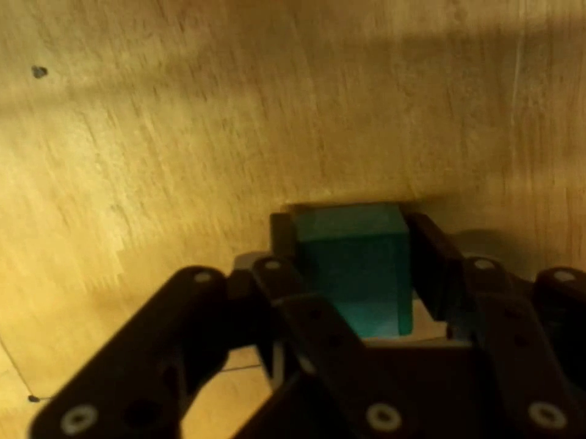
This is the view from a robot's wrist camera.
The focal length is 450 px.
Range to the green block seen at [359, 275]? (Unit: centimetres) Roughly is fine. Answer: Its depth is about 15 cm.
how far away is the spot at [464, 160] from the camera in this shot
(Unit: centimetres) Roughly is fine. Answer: Close to 16 cm.
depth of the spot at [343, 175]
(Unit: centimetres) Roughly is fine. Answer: It's about 17 cm away.
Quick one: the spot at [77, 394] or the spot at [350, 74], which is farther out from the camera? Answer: I think the spot at [350, 74].
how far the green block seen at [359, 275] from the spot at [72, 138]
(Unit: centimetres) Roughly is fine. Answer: I'd say 12 cm.
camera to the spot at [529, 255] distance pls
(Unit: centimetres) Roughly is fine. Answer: It's roughly 17 cm from the lens.
